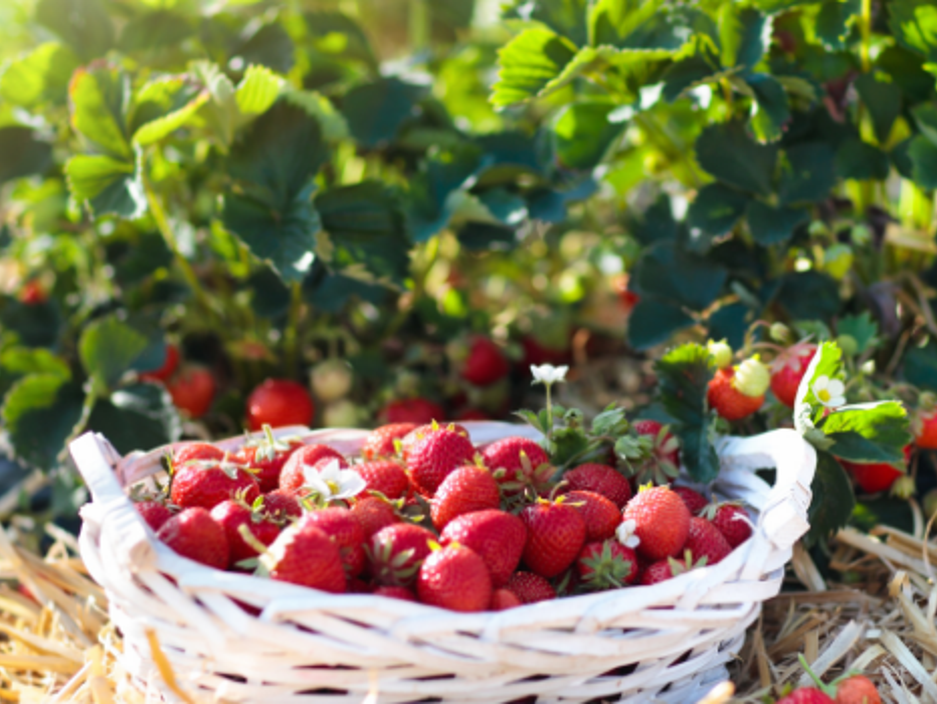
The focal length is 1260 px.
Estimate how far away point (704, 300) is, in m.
0.751
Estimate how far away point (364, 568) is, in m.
0.544
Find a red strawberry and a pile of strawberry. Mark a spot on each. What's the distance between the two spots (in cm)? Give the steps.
Red strawberry: pixel (210, 483), depth ≈ 57.8 cm
Pile of strawberry: pixel (437, 517), depth ≈ 56.2 cm
Difference in the image plane ≈ 10.6 cm
Depth difference = 57.8 - 56.2 = 1.6 cm
Total distance = √(difference in the image plane² + depth difference²) = √(10.6² + 1.6²) = 10.7 cm
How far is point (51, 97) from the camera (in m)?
0.776
